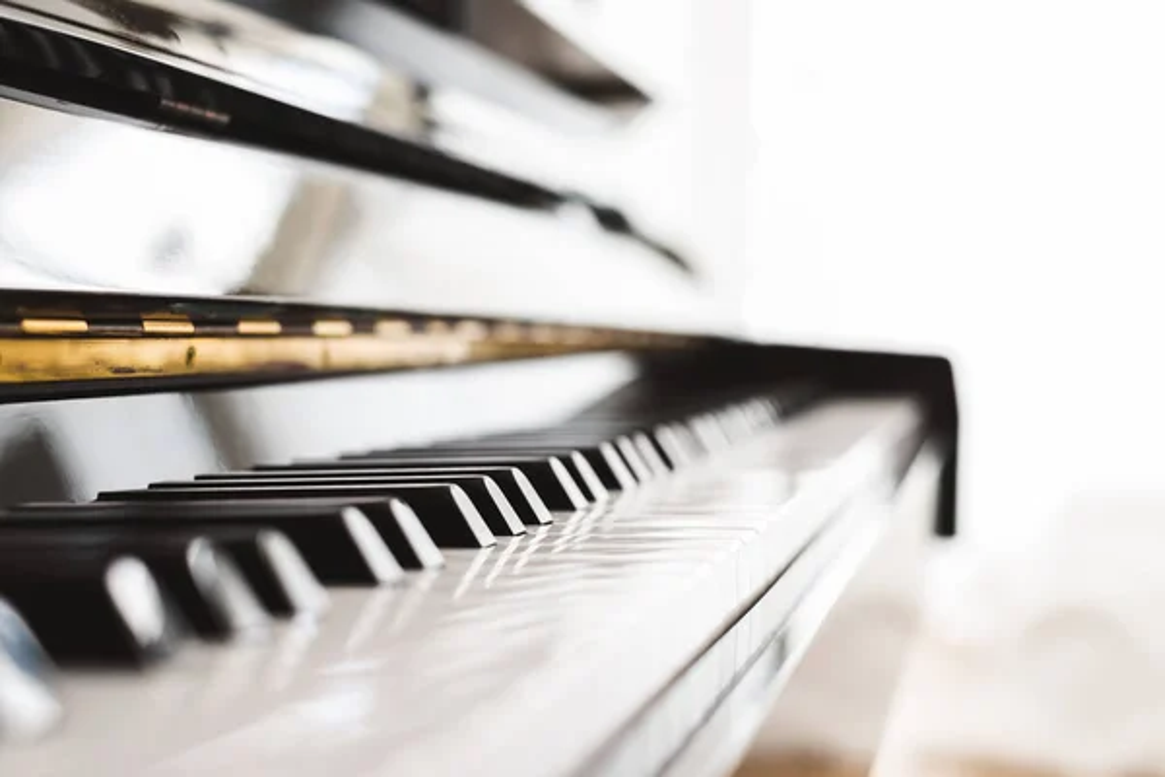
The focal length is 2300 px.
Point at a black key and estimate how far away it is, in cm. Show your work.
Location: (303, 523)
Edges: (4, 511), (385, 546)
Size in the image = sqrt((385 - 4)^2 + (546 - 511)^2) = 383 px
True size ≈ 7.8 cm
Distance from the camera = focal length * true size / size in the image = 2300 * 7.8 / 383 = 46.8 cm
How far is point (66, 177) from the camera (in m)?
0.54
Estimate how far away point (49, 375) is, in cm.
54.5
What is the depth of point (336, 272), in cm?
70.3
